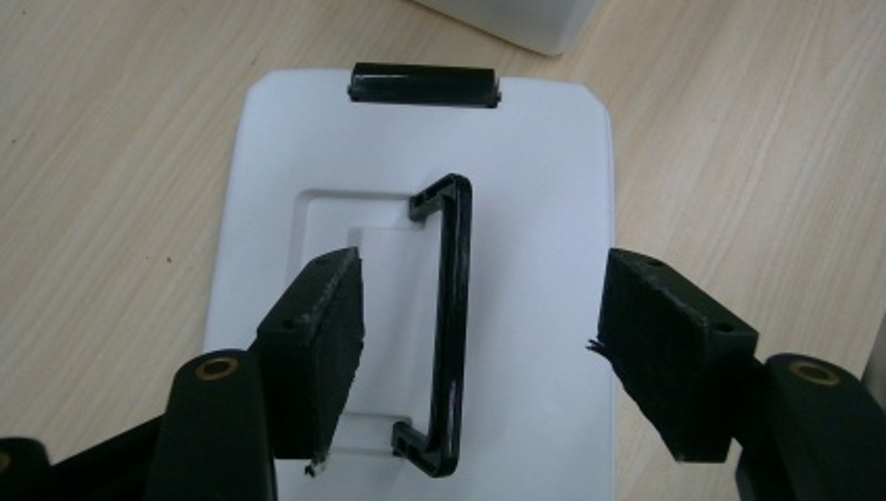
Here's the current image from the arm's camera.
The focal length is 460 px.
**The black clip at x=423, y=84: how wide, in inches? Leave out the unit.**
0.7

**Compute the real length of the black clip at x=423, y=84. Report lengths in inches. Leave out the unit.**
2.7

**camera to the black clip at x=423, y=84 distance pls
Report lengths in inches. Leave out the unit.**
8.2

